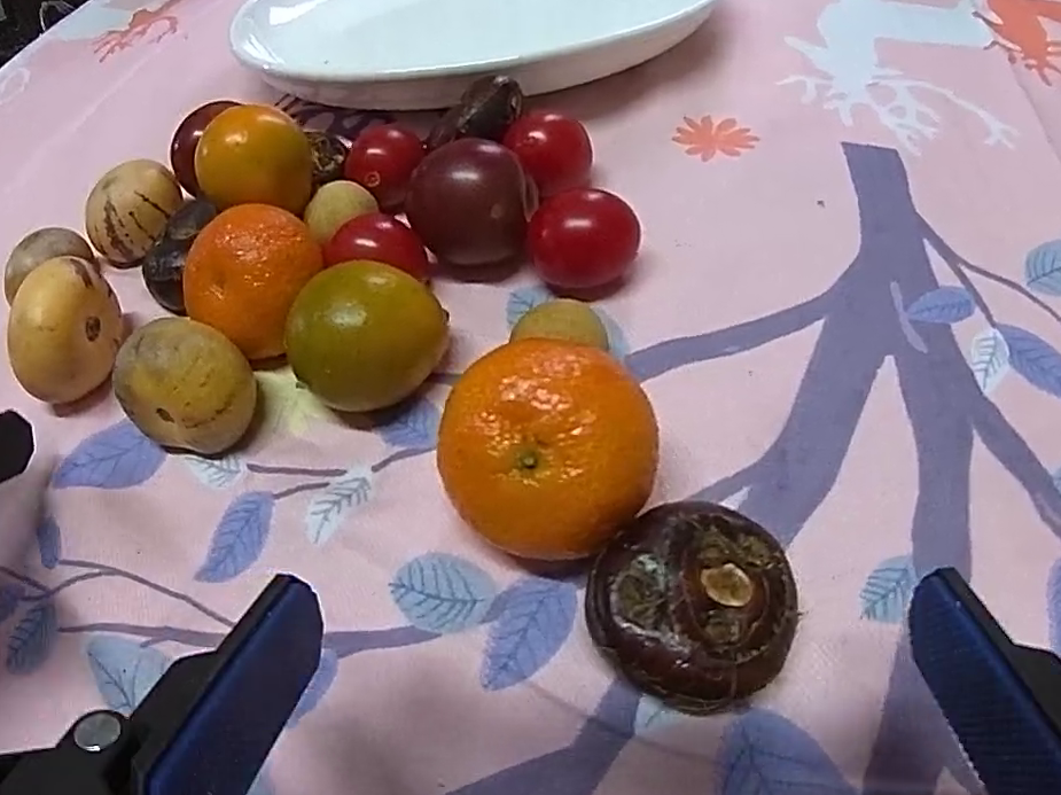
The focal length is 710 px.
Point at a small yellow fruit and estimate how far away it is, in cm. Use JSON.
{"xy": [64, 329], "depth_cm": 16.4}
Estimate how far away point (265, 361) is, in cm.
19.4
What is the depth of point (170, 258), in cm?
19.7
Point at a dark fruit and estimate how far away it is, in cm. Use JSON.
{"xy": [688, 599], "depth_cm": 12.7}
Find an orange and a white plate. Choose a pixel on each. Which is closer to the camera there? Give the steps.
Orange: at (548, 438), depth ≈ 13.2 cm
White plate: at (396, 18), depth ≈ 33.7 cm
Depths: 13.2 < 33.7
Answer: orange
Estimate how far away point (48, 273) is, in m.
0.165
